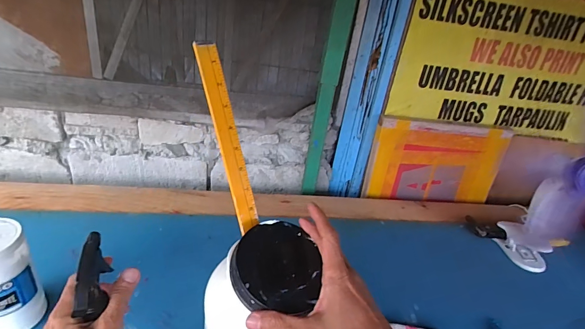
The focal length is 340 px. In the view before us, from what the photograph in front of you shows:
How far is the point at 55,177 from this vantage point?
1.031 meters

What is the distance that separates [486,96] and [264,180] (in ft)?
2.429

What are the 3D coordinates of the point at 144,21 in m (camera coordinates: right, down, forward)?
(-0.407, -0.393, 0.928)

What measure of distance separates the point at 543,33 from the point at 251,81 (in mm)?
843

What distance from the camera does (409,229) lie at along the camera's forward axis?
0.919m

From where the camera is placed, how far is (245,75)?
3.348ft

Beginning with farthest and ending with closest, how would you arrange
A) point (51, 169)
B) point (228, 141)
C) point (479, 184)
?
point (479, 184), point (51, 169), point (228, 141)

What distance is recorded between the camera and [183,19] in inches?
37.18

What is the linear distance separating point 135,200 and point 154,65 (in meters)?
0.406

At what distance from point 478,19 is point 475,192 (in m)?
0.544

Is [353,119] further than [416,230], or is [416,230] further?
[353,119]

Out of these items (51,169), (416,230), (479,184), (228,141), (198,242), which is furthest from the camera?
(479,184)

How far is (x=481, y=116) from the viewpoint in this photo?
1050 mm

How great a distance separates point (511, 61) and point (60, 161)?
1.365 meters

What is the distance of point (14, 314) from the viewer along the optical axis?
0.509 meters

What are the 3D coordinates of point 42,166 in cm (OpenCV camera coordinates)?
(-74.3, 0.7, 100.4)

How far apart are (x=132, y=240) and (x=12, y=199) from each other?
364 mm

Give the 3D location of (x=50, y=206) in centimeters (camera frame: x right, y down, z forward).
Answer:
(-58.3, 10.2, 81.3)

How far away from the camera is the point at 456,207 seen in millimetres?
1008

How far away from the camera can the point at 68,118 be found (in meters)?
0.970

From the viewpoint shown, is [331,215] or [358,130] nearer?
[331,215]

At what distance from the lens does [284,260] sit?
377mm

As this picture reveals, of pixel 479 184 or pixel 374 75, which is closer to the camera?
pixel 374 75
